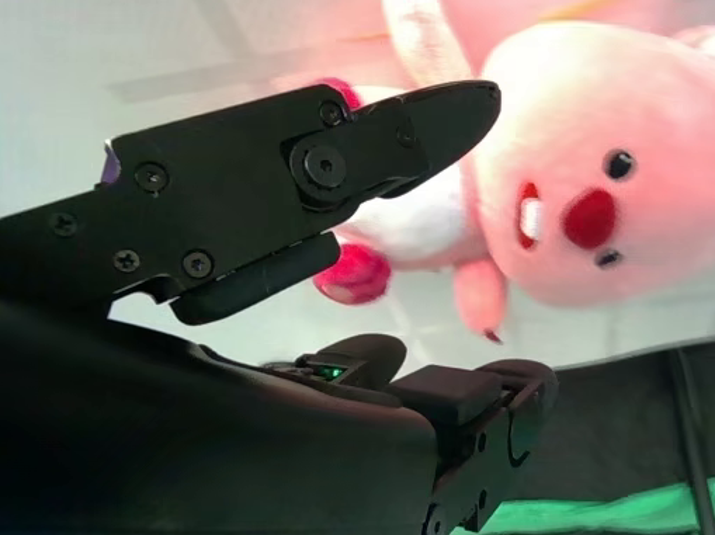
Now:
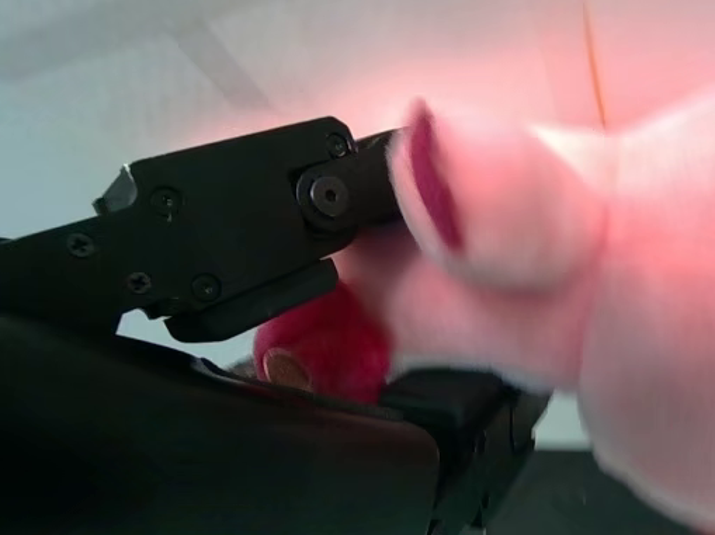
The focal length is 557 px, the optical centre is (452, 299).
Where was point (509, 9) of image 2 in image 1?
[440, 78]
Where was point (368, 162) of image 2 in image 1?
moved
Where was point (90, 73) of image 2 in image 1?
[201, 99]
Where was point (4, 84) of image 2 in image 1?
[141, 104]
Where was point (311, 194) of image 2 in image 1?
moved
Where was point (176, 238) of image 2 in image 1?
on the gripper
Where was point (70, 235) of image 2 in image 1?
on the gripper
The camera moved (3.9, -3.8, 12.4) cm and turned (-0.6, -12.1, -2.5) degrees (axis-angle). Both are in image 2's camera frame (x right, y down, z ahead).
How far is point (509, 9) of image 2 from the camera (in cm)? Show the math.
Match in image 1: (440, 78)
Lens distortion: small
With the camera's turn undone = (440, 78) rotated by (0.6, 12.1, 2.5) degrees = (569, 69)
Parallax in x = 569 - 509 = 60 px
Pixels from centre = 569 - 452 = 117 px
Depth = (focal length * move right - pixels from centre * move ahead) / parallax = (557 * 3.9 - 117 * 12.4) / 60 = (2172.3 - 1450.8) / 60 = 721.5 / 60 = 12.0 cm
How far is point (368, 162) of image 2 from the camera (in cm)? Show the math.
Match in image 1: it moved, so can't triangulate
Depth by eye ≈ 8.7 cm
